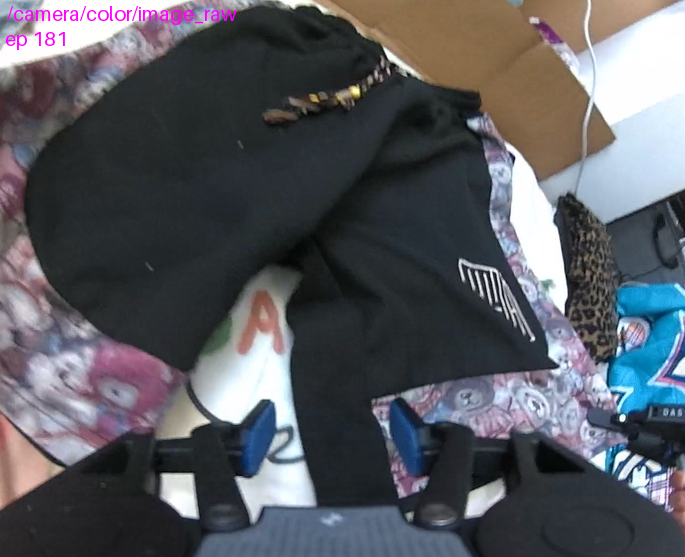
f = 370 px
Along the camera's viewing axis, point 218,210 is 21.2 cm out.
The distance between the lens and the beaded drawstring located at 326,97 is 31.3 cm.
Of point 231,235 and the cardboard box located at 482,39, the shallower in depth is point 231,235.
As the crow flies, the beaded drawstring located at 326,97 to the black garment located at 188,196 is 18.0 cm.
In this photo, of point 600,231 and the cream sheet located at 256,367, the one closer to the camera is the cream sheet located at 256,367.
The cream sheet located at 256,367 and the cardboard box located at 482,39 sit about 62.9 cm from each other.
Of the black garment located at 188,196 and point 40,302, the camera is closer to point 40,302.
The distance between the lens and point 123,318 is 15.7 cm.
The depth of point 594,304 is 49.9 cm.
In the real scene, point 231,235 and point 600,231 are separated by 68.9 cm, point to point.
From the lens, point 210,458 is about 7.3 cm away.
